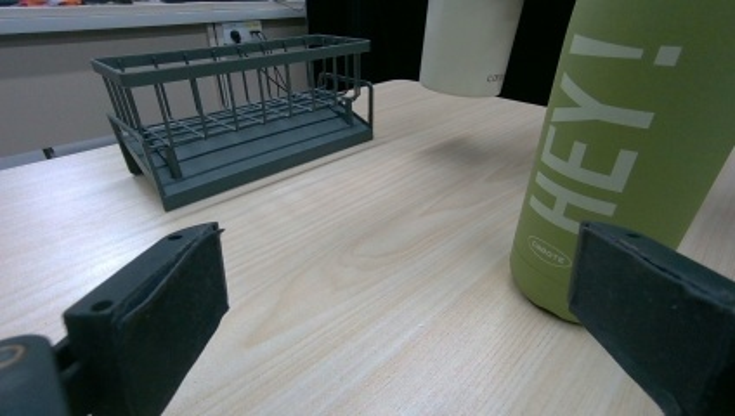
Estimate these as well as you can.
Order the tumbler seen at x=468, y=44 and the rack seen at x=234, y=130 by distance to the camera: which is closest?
I'd say the tumbler.

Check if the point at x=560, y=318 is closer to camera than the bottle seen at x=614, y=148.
No.

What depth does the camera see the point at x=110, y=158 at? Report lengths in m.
About 0.390 meters from the camera.

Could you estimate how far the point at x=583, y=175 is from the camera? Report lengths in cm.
Estimated at 15.6 centimeters.

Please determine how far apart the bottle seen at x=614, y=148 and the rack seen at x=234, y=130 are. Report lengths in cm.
31.7 centimeters

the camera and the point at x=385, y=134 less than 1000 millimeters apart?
Yes.

